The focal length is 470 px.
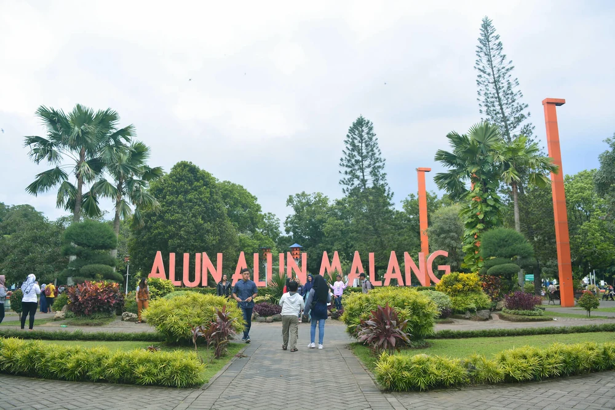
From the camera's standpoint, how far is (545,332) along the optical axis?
11.3m

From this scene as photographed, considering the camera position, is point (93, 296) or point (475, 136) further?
point (475, 136)

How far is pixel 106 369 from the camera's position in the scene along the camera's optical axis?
257 inches

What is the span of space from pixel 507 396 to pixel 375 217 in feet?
92.6

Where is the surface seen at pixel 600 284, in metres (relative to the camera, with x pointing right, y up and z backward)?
(31.44, -8.58, -49.97)

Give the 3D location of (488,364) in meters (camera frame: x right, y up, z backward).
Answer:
(2.46, -2.17, -6.32)

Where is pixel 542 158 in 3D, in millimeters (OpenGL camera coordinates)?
(10336, 2032, -20516)

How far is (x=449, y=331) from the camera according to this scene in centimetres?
1105

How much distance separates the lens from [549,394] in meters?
5.75

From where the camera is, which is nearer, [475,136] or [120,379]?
[120,379]

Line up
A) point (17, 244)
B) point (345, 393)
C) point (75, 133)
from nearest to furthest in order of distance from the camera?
point (345, 393) → point (75, 133) → point (17, 244)

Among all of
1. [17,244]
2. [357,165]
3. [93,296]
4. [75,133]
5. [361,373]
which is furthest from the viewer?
[357,165]

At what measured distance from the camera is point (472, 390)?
6.11m

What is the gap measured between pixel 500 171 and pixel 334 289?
9993mm

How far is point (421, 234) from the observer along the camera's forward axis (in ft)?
89.8

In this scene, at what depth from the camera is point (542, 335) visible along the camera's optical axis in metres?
11.1

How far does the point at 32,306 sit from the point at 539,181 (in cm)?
2022

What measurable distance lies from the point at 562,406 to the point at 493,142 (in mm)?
18010

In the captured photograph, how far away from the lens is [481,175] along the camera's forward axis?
21172 millimetres

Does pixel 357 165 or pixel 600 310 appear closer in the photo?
pixel 600 310

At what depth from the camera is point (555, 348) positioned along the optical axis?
682cm

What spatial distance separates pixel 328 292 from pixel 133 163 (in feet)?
52.7

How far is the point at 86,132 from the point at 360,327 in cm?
1652
